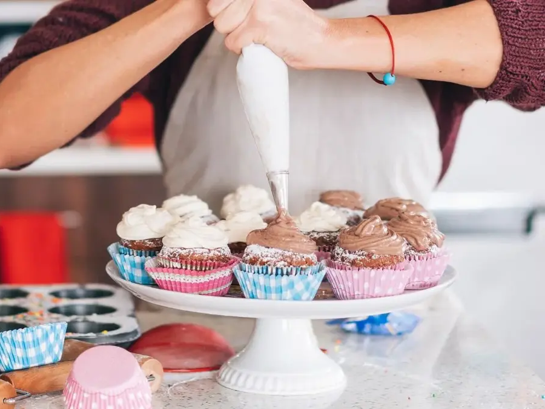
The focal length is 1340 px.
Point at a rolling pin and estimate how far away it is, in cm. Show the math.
Location: (62, 372)
Edge pixels: (1, 379), (163, 369)
Size in pixels = sqrt((163 - 1)**2 + (379 - 369)**2) = 162 px
Actual size ~ 12.5 cm
Depth = focal length * actual size / size in pixels = 1340 * 12.5 / 162 = 103.4 cm
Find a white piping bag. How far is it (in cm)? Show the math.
Location: (267, 113)
Edge pixels: (255, 44), (284, 210)
Size in pixels = sqrt((284 - 255)**2 + (210 - 44)**2) = 169 px
Actual size ~ 13.7 cm
Depth = focal length * actual size / size in pixels = 1340 * 13.7 / 169 = 108.6 cm
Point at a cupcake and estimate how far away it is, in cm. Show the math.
Location: (280, 263)
Edge pixels: (235, 265), (324, 268)
Size in pixels = sqrt((324 - 235)**2 + (268 - 265)**2) = 89 px
Actual size ~ 7.1 cm
Depth = focal length * actual size / size in pixels = 1340 * 7.1 / 89 = 106.9 cm
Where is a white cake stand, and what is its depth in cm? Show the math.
Location: (280, 334)
Edge pixels: (106, 270), (449, 285)
Size in pixels = sqrt((449 - 106)**2 + (285 - 270)**2) = 343 px
Actual size ~ 27.9 cm
Depth = focal length * actual size / size in pixels = 1340 * 27.9 / 343 = 109.0 cm
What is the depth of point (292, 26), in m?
1.116
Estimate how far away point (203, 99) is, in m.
1.386
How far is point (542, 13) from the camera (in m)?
1.166
